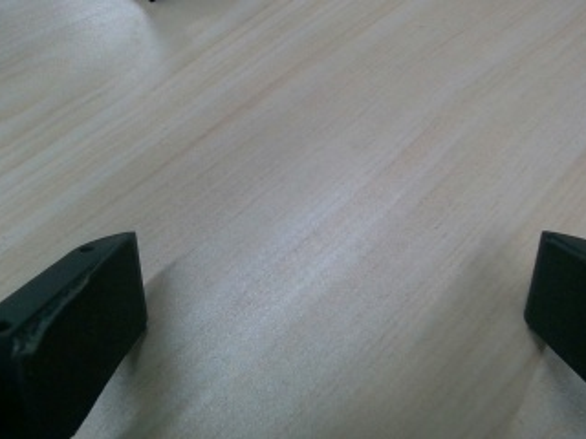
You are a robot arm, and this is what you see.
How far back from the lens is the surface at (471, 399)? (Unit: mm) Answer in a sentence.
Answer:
In this image, the depth of the surface at (471, 399) is roughly 109 millimetres.
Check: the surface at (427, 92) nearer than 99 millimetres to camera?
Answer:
No.
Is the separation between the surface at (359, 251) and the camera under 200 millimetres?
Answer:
Yes.
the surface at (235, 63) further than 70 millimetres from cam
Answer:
Yes.
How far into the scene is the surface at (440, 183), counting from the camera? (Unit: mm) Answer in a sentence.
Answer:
The camera sees the surface at (440, 183) at a depth of 140 millimetres.
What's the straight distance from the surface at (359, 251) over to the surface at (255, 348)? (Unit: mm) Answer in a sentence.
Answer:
The estimated distance from the surface at (255, 348) to the surface at (359, 251) is 45 millimetres.
